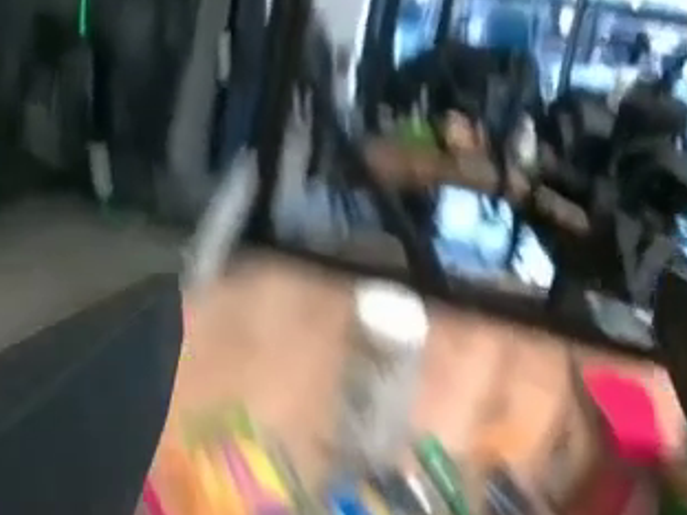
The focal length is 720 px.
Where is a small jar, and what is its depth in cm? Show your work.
Position in the image: (388, 329)
Opposite edges: (343, 370), (419, 381)
Size in pixels = sqrt((419 - 343)^2 + (381 - 370)^2) = 77 px
Actual size: about 4.8 cm
Distance = focal length * actual size / size in pixels = 720 * 4.8 / 77 = 44.9 cm
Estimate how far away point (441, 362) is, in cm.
64.3
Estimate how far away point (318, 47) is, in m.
0.821
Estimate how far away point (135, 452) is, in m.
0.090
